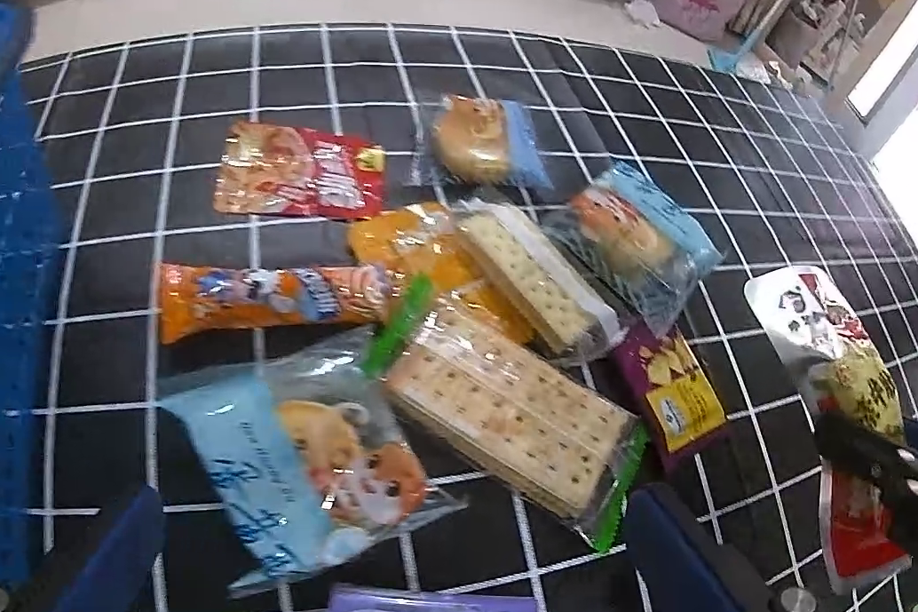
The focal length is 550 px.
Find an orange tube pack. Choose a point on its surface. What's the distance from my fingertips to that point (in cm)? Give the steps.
Where the fingertips would meet: pixel (388, 465), depth ≈ 13.1 cm
Orange tube pack: pixel (257, 297), depth ≈ 22.1 cm
Forward = object depth − fingertip depth = 22.1 − 13.1 = 9.0 cm
Right of the fingertips ≈ -5.5 cm
Down from the fingertips ≈ -4.5 cm
Straight-line distance = √(forward² + right² + down²) = √(9.0² + (-5.5)² + (-4.5)²) = 11.5 cm
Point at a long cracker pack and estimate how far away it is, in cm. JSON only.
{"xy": [506, 412], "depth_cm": 22.1}
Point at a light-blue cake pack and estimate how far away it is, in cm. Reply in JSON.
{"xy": [312, 456], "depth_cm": 18.1}
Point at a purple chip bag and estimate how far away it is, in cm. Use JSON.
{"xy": [675, 391], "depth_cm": 23.8}
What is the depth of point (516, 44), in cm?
38.3
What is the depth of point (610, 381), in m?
0.25
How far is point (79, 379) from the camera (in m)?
0.22
